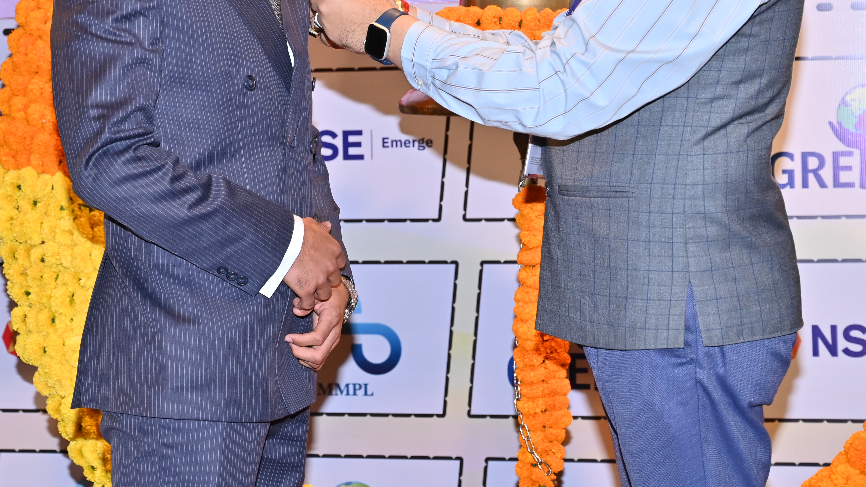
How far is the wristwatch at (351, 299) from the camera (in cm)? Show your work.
Edge pixels: (343, 275), (346, 322)
Real span ≈ 6.1 cm
Span in pixels = √((346 - 343)² + (322 - 275)²) = 47 px
Focal length ≈ 2300 px
Distance = focal length × real span / span in pixels = 2300 × 6.1 / 47 = 298.5 cm
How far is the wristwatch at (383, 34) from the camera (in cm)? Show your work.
Edge pixels: (395, 7), (378, 62)
Real span ≈ 7.5 cm
Span in pixels = √((395 - 378)² + (62 - 7)²) = 58 px
Distance = focal length × real span / span in pixels = 2300 × 7.5 / 58 = 297.4 cm
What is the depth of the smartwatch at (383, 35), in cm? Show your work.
Edge pixels: (394, 7), (376, 61)
Real span ≈ 7.4 cm
Span in pixels = √((394 - 376)² + (61 - 7)²) = 57 px
Distance = focal length × real span / span in pixels = 2300 × 7.4 / 57 = 298.6 cm
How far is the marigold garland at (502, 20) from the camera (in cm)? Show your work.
Edge pixels: (436, 14), (554, 20)
Real span ≈ 19.7 cm
Span in pixels = √((554 - 436)² + (20 - 14)²) = 118 px
Distance = focal length × real span / span in pixels = 2300 × 19.7 / 118 = 384.0 cm
